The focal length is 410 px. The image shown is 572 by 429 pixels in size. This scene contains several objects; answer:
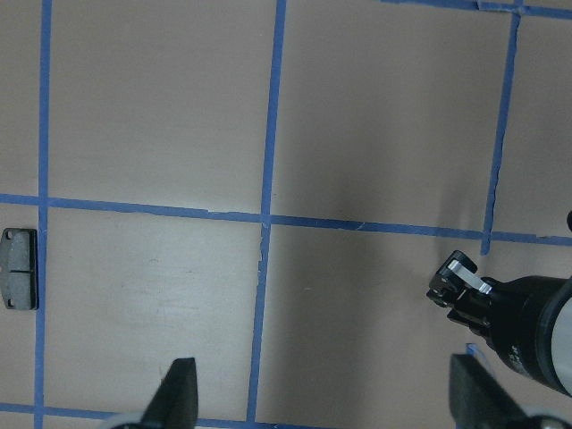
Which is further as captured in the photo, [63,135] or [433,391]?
[433,391]

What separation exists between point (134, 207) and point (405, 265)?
30.2 cm

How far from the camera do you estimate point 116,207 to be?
1.461ft

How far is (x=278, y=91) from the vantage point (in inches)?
17.14

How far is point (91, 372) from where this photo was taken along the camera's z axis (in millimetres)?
464

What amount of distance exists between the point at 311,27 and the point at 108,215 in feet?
0.963

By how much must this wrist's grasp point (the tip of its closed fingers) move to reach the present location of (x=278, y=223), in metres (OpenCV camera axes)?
(-0.024, -0.047, 0.289)

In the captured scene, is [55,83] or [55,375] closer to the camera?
[55,83]

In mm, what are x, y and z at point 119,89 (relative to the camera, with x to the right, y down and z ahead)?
(-179, -130, 432)

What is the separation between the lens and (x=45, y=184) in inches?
17.38

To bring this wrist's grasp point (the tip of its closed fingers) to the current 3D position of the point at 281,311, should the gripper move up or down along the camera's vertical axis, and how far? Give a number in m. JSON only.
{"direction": "down", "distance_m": 0.050}

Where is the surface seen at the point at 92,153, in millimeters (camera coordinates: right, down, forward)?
(-210, -64, 439)

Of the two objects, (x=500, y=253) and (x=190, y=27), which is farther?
(x=500, y=253)

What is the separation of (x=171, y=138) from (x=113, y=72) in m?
0.088

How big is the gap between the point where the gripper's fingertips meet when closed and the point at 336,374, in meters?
0.335

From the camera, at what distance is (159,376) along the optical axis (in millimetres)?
466

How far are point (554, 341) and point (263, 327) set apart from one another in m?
0.287

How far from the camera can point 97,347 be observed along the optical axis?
0.461 meters

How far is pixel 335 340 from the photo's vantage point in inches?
18.29

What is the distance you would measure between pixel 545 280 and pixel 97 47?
0.458m

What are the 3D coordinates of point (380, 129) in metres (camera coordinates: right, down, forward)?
(0.096, -0.090, 0.441)

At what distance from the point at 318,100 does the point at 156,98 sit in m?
0.170

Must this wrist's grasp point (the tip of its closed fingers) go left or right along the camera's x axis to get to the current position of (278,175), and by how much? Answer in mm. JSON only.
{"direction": "left", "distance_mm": 24}

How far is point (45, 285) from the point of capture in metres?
0.453

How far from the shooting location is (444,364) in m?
0.469
